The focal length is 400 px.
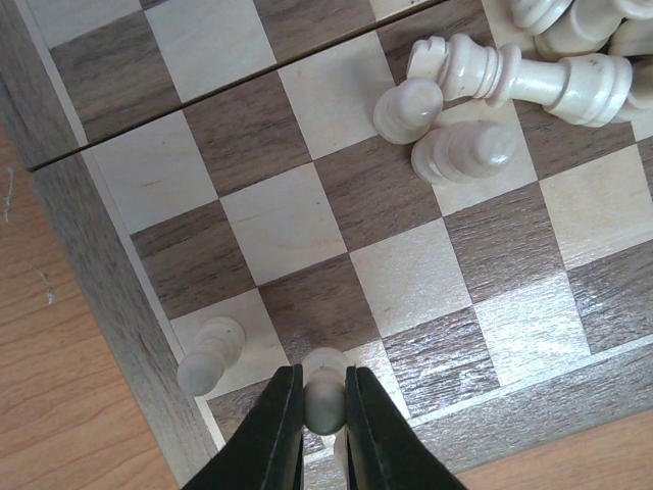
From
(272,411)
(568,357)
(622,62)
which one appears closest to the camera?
(272,411)

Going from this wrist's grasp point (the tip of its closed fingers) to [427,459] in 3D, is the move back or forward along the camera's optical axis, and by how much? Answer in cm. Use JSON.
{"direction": "back", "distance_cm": 4.1}

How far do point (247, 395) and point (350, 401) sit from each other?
6.6cm

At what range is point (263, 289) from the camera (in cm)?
12.5

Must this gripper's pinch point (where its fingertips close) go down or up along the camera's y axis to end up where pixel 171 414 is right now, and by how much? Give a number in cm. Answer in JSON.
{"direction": "down", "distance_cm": 2.2}

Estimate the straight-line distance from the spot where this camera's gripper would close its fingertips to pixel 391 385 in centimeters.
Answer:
4.2

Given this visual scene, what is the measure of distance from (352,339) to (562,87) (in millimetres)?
92

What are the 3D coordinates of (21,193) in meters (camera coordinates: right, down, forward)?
(-0.113, -0.020, 0.148)

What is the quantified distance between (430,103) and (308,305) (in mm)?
69

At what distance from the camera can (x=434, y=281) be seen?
124 millimetres

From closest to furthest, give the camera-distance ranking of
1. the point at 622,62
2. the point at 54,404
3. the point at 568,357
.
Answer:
the point at 622,62 → the point at 568,357 → the point at 54,404

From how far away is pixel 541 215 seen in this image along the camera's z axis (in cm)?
12.1

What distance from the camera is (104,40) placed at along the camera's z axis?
0.116m

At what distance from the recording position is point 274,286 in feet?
0.411

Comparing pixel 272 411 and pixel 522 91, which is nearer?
pixel 272 411

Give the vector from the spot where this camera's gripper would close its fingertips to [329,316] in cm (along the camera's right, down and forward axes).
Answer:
(0.1, -1.2, 3.1)

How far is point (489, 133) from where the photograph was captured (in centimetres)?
7.7

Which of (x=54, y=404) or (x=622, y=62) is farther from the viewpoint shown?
(x=54, y=404)

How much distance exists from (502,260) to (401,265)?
3.1 cm

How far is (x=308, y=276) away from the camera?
125 millimetres

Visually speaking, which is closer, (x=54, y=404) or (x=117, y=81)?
(x=117, y=81)

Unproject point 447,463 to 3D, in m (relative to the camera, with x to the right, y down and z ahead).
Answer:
(0.042, 0.073, 0.133)

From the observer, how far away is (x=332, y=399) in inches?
3.46

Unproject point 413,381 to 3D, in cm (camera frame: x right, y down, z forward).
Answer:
(3.0, 4.4, 12.9)

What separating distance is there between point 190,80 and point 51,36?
0.043 metres

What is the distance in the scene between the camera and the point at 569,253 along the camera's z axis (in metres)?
0.123

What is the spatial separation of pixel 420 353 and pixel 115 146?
11.4 cm
